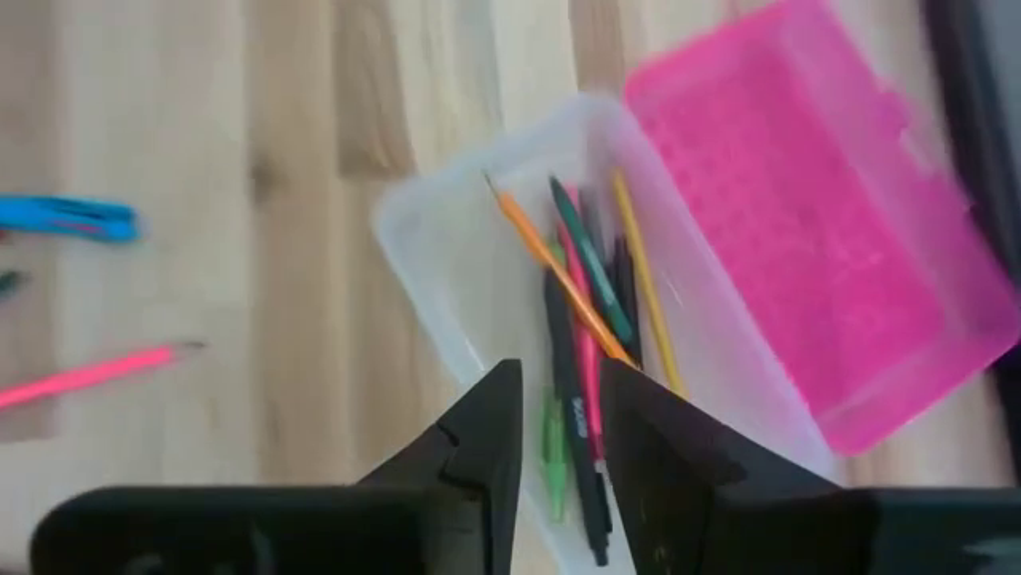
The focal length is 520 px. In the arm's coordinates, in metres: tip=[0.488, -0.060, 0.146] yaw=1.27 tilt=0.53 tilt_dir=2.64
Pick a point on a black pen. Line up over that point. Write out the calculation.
Black pen: at (559, 310)
Going straight down, the gripper lands at: (497, 374)
Offset right in the picture ≈ 0.028 m
Offset up in the picture ≈ 0.031 m
Picture right, in the arm's axes = (cos(yaw), sin(yaw)) = (cos(1.27), sin(1.27)) = (0.296, 0.955)
Picture up, in the arm's axes = (-sin(yaw), cos(yaw)) = (-0.955, 0.296)
Move = offset right × picture right + offset up × picture up = 0.028 × (0.296, 0.955) + 0.031 × (-0.955, 0.296) = (-0.021, 0.036) m
Target = tip + move = (0.488, -0.060) + (-0.021, 0.036) = (0.467, -0.024) m
Distance to move = √((-0.021)² + 0.036²) = 0.042 m
Lined up before moving (within 0.02 m)? 0.042 ≥ 0.02, so no
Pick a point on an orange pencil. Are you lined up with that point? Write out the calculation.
Orange pencil: at (512, 210)
Going straight down, the gripper lands at: (497, 374)
Offset right in the picture ≈ 0.007 m
Offset up in the picture ≈ 0.083 m
Picture right, in the arm's axes = (cos(yaw), sin(yaw)) = (cos(1.27), sin(1.27)) = (0.296, 0.955)
Picture up, in the arm's axes = (-sin(yaw), cos(yaw)) = (-0.955, 0.296)
Move = offset right × picture right + offset up × picture up = 0.007 × (0.296, 0.955) + 0.083 × (-0.955, 0.296) = (-0.077, 0.031) m
Target = tip + move = (0.488, -0.060) + (-0.077, 0.031) = (0.411, -0.029) m
Distance to move = √((-0.077)² + 0.031²) = 0.083 m
Lined up (within 0.02 m)? 0.083 ≥ 0.02, so no
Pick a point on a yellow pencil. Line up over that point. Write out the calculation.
Yellow pencil: at (632, 232)
Going straight down, the gripper lands at: (497, 374)
Offset right in the picture ≈ 0.069 m
Offset up in the picture ≈ 0.072 m
Picture right, in the arm's axes = (cos(yaw), sin(yaw)) = (cos(1.27), sin(1.27)) = (0.296, 0.955)
Picture up, in the arm's axes = (-sin(yaw), cos(yaw)) = (-0.955, 0.296)
Move = offset right × picture right + offset up × picture up = 0.069 × (0.296, 0.955) + 0.072 × (-0.955, 0.296) = (-0.048, 0.087) m
Target = tip + move = (0.488, -0.060) + (-0.048, 0.087) = (0.440, 0.027) m
Distance to move = √((-0.048)² + 0.087²) = 0.099 m
Lined up before moving (within 0.02 m)? 0.099 ≥ 0.02, so no
